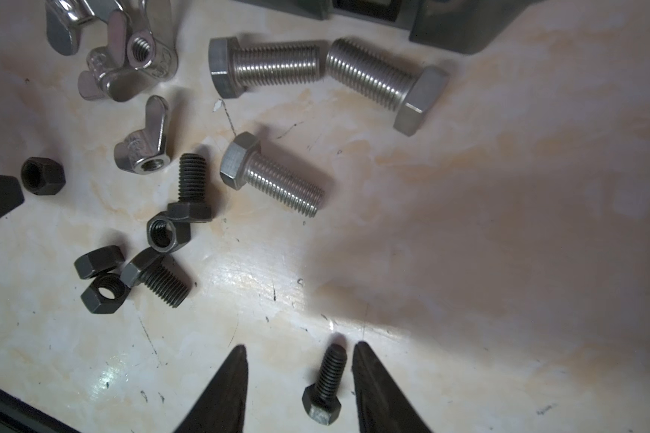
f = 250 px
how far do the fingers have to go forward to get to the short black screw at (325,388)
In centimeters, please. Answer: 1.8 centimeters
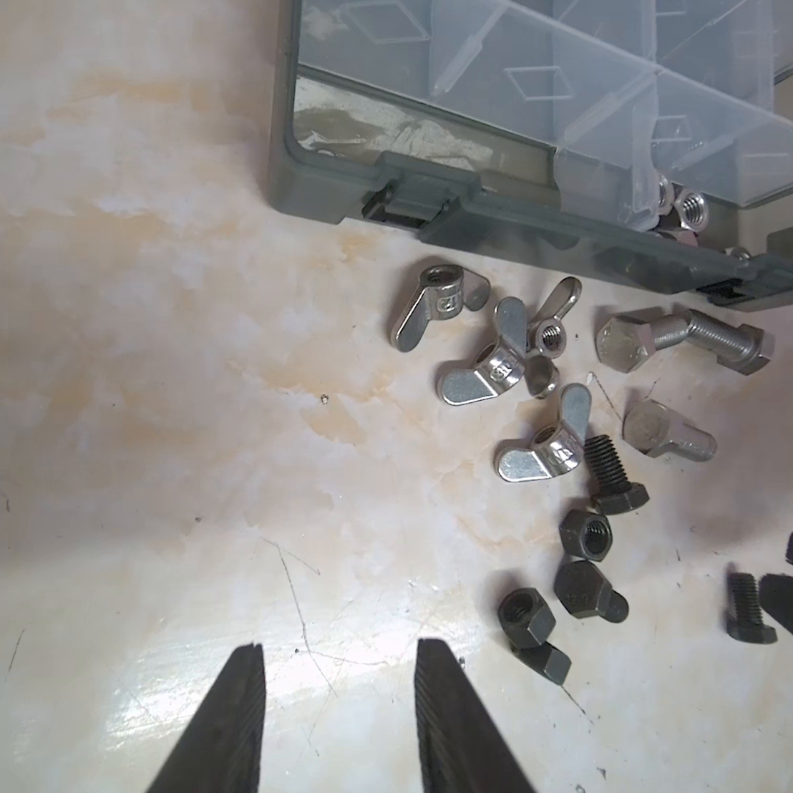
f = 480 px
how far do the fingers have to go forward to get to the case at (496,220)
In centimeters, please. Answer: 12.9 centimeters
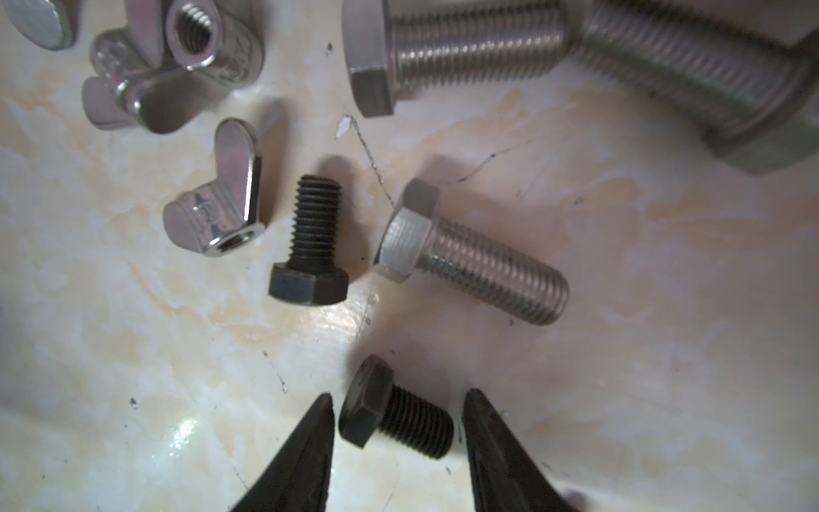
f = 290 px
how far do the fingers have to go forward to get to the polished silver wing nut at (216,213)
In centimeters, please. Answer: 1.7 centimeters
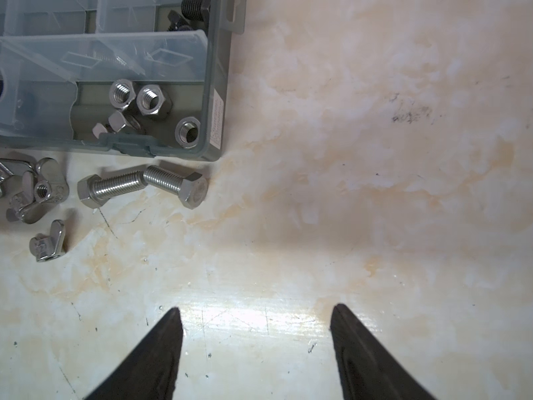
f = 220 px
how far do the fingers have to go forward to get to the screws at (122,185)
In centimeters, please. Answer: 10.6 centimeters
